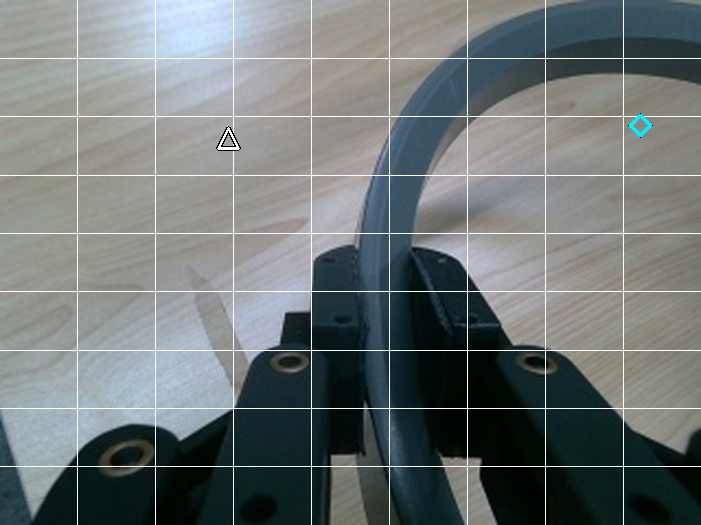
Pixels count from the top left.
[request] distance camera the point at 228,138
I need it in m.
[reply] 0.216 m
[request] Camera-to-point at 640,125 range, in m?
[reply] 0.275 m
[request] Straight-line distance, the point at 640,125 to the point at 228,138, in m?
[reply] 0.231 m
